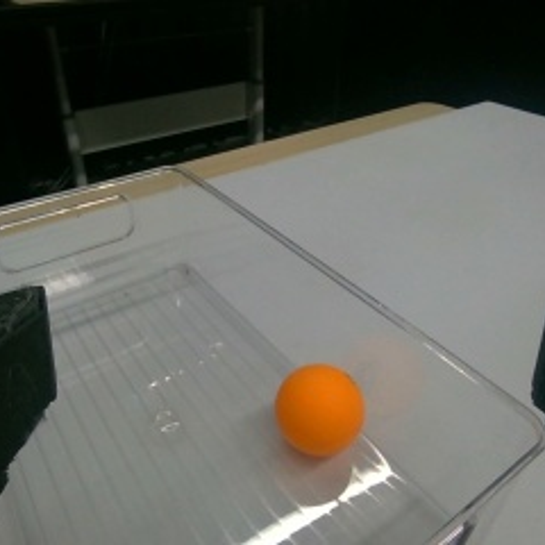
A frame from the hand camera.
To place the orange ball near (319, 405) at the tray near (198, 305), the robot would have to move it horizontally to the left in the image.
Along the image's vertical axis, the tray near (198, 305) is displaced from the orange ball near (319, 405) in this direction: up.
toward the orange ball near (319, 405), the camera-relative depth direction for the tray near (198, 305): closer
